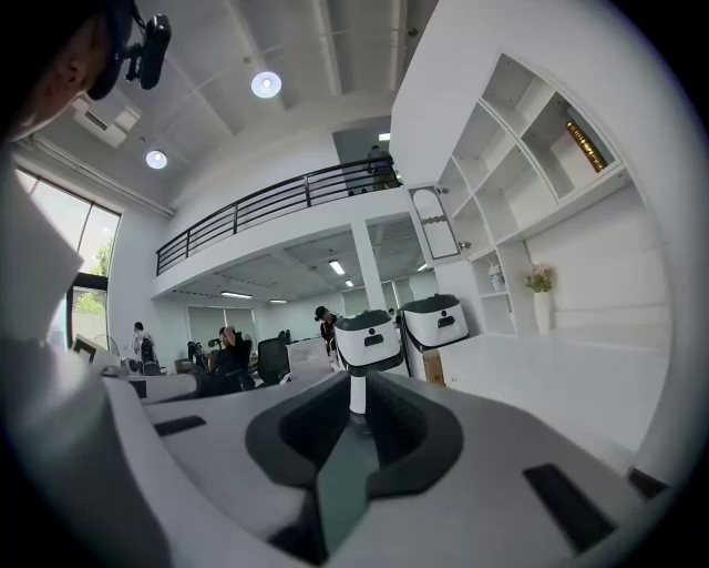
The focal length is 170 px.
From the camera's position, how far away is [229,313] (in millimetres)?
5502

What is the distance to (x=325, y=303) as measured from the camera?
6879mm

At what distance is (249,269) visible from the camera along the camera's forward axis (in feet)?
11.508

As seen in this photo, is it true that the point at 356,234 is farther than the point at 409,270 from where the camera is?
No

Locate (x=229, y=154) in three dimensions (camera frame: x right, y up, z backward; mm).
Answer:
(-3335, 3412, -3003)

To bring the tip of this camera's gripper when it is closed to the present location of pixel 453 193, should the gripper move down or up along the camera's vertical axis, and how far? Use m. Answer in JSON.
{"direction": "up", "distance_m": 0.766}

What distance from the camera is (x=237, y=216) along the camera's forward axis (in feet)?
9.098

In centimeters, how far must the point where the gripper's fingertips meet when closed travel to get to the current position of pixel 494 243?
101.1

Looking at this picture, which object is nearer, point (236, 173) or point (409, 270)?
point (236, 173)

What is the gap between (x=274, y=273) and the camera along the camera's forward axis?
415.2 centimetres

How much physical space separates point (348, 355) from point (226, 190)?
4.342 meters

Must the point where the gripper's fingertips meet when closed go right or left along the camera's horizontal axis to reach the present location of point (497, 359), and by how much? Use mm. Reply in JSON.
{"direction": "right", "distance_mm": 650}

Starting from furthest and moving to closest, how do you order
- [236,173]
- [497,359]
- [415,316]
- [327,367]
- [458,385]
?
[236,173] > [327,367] > [415,316] > [458,385] > [497,359]

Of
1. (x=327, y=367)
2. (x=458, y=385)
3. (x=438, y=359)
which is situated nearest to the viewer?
(x=458, y=385)

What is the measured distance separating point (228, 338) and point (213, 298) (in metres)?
4.144

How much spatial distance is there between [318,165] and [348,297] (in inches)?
196.30

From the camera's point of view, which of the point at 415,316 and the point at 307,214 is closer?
the point at 415,316

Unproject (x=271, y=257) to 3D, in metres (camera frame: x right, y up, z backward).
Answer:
(-1.814, 0.600, -3.239)

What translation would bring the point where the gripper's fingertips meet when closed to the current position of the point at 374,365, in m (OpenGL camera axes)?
(0.140, -0.598, -1.196)

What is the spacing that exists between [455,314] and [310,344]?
158.6 cm

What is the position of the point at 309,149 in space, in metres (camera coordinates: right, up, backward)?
(-1.063, 2.969, -2.942)

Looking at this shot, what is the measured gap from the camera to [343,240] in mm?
3329

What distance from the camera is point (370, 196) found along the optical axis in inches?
94.22

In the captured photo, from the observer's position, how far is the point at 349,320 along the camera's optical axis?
142.3 cm

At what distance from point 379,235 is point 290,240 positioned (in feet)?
5.405

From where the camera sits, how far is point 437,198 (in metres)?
1.093

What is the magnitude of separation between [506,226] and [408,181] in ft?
6.281
